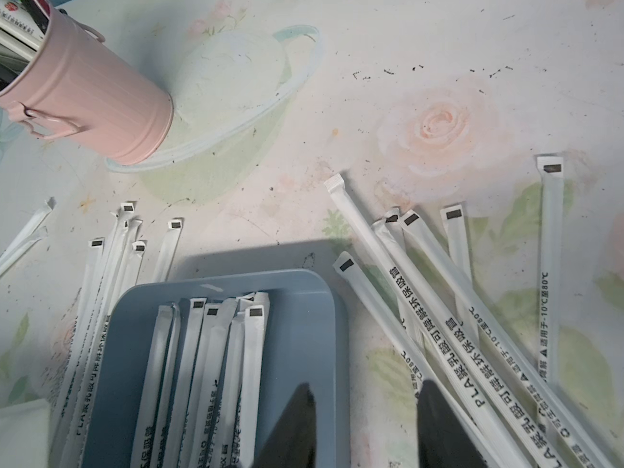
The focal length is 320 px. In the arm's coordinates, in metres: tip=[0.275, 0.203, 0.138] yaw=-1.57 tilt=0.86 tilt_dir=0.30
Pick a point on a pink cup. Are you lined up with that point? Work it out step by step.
Pink cup: at (77, 93)
Going straight down, the gripper lands at: (420, 363)
Error right in the image ≈ -0.276 m
Error up in the image ≈ 0.198 m
Image right, in the arm's axes = (cos(yaw), sin(yaw)) = (cos(-1.57), sin(-1.57)) = (0.001, -1.000)
Image up, in the arm's axes = (-sin(yaw), cos(yaw)) = (1.000, 0.001)
Move = error right × image right + error up × image up = -0.276 × (0.001, -1.000) + 0.198 × (1.000, 0.001) = (0.198, 0.276) m
New position = tip + move = (0.275, 0.203) + (0.198, 0.276) = (0.473, 0.479) m
Length of the move = √(0.198² + 0.276²) = 0.340 m
Lined up (within 0.02 m)? 0.340 ≥ 0.02, so no
